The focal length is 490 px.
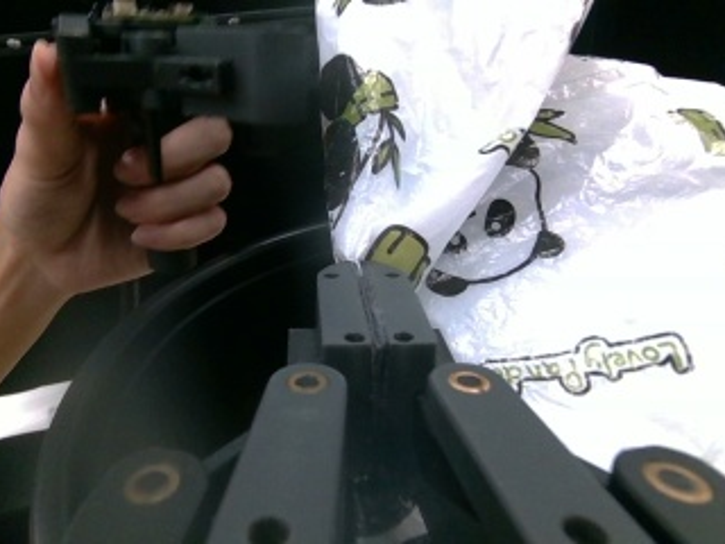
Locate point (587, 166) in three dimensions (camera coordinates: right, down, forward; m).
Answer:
(0.060, -0.028, 0.138)

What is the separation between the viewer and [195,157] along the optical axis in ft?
0.74

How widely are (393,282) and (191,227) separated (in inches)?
7.12

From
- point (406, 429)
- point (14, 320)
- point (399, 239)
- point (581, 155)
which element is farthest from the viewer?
point (14, 320)

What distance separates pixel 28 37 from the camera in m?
0.95

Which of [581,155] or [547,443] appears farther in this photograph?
[581,155]

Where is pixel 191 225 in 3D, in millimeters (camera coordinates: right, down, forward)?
(-89, -24, 249)

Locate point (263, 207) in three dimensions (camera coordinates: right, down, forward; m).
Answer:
(-0.267, -0.174, 1.309)

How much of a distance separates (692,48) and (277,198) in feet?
3.52

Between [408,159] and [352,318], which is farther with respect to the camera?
[408,159]

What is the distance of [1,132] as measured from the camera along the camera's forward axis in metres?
1.00

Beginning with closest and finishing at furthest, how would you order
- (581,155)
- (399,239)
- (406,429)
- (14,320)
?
(406,429), (399,239), (581,155), (14,320)

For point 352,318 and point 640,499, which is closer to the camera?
point 640,499

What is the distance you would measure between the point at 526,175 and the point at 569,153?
13 millimetres

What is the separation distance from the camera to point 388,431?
0.08 metres

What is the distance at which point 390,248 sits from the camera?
0.11 metres

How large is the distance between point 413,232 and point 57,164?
195 mm

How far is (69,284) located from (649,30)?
151.3 cm

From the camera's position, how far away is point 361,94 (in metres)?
0.13

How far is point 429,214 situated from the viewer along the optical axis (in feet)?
0.37

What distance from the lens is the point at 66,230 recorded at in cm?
24.8

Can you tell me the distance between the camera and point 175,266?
0.26 meters

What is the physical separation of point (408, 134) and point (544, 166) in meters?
0.04
